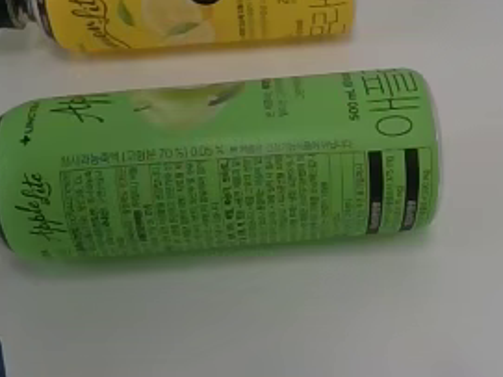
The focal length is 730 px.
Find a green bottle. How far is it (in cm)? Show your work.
Position in the image: (199, 168)
Edge pixels: (156, 90), (170, 251)
Apparent size = √((170 - 156)² + (251 - 90)²) = 162 px
Physical size ≈ 6.0 cm
Distance = focal length × physical size / apparent size = 730 × 6.0 / 162 = 27.0 cm
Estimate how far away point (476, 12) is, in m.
0.428
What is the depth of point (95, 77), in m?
0.395
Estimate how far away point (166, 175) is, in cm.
25.3
